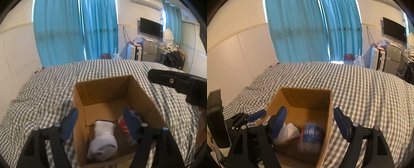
The distance from the camera to the checked bed at (45, 90) comes out to 35 cm.
The camera sees point (162, 69) at a depth of 40 cm.
The camera sees point (63, 28) at a depth of 86 cm.
